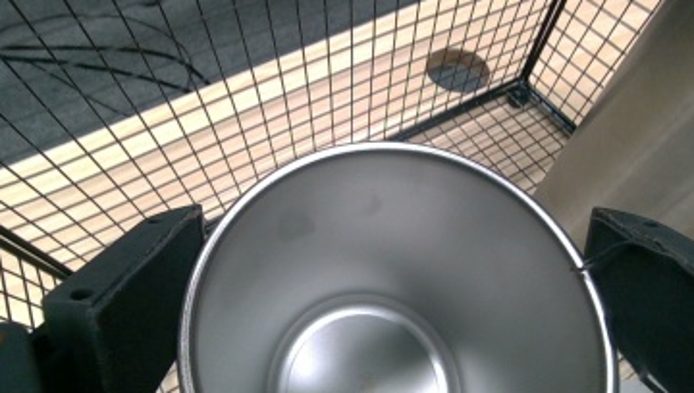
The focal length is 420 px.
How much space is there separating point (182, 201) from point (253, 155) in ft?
0.178

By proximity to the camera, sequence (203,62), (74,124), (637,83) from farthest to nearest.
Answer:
(203,62), (74,124), (637,83)

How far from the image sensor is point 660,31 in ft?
0.393

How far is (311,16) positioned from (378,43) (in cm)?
112.4

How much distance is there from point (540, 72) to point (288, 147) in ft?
0.669

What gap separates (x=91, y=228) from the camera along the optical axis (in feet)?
0.845

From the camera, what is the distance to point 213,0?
1411 millimetres

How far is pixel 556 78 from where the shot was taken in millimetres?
318

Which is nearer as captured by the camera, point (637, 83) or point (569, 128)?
point (637, 83)

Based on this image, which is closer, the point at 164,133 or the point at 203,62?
the point at 164,133

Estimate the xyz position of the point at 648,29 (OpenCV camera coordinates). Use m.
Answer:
(0.094, -0.052, 0.128)

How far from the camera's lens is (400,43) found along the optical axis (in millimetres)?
341

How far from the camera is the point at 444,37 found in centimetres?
34.5

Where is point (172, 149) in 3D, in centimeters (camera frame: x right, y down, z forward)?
(-11.8, -3.2, 28.8)

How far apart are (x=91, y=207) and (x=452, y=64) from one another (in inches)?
10.79

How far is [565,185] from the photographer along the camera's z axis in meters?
0.176

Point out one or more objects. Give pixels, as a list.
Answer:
- steel cup (398, 299)

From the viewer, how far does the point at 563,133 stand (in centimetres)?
28.8
